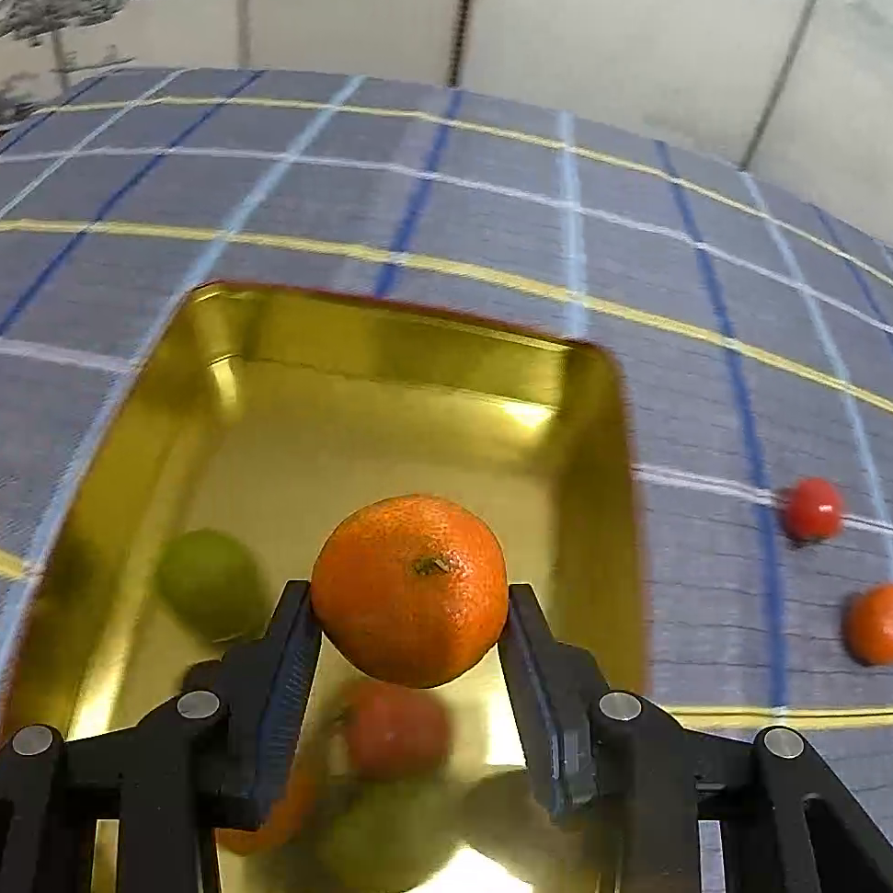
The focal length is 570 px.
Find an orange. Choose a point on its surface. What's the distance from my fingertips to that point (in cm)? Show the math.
Where the fingertips would meet: pixel (405, 597), depth ~ 13.1 cm
Orange: pixel (411, 577), depth ~ 10.0 cm
Forward = object depth - fingertip depth = 10.0 - 13.1 = -3.1 cm
Right of the fingertips ~ 0.1 cm
Down from the fingertips ~ -1.2 cm
Total distance = sqrt(forward**2 + right**2 + down**2) = sqrt((-3.1)**2 + 0.1**2 + (-1.2)**2) = 3.3 cm
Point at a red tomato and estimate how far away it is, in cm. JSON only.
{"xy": [815, 507], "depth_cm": 21.1}
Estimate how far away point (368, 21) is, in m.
0.729
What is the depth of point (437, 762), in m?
0.150
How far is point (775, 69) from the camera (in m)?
0.567
